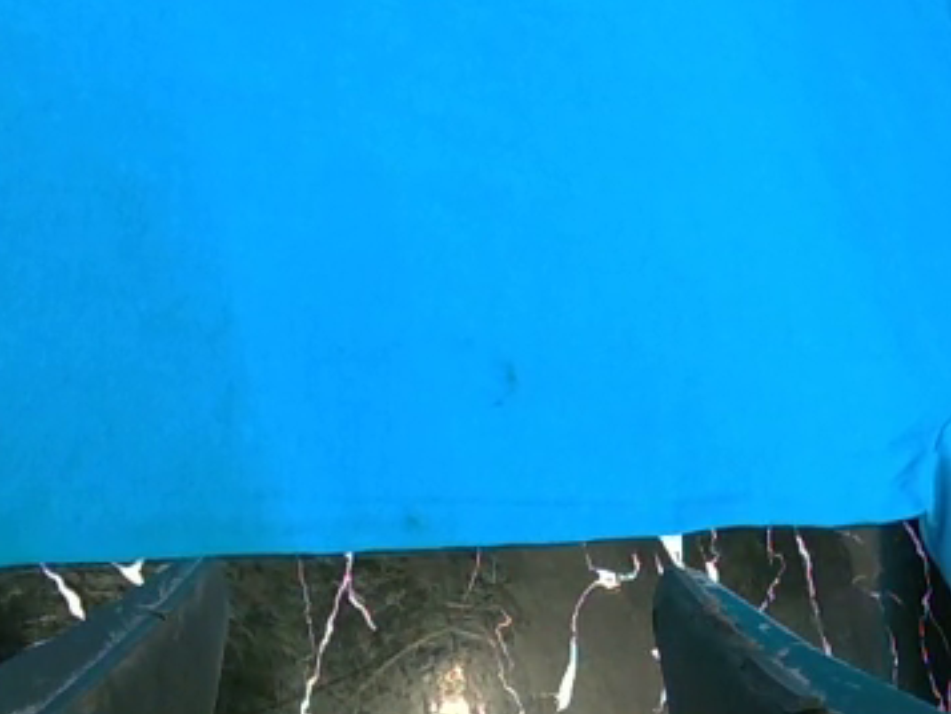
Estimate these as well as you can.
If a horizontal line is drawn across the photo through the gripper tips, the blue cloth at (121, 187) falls above it.
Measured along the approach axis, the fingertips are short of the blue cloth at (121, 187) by 11.7 centimeters.
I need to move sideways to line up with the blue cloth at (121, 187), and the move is 7.4 centimeters left.
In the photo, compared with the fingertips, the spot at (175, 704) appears lower.
